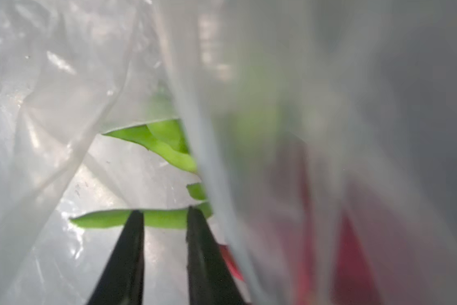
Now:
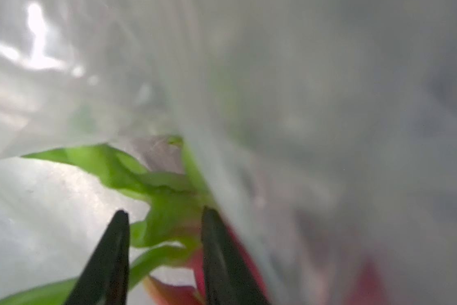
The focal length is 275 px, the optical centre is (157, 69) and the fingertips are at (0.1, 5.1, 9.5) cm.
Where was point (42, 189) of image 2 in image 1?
[116, 161]
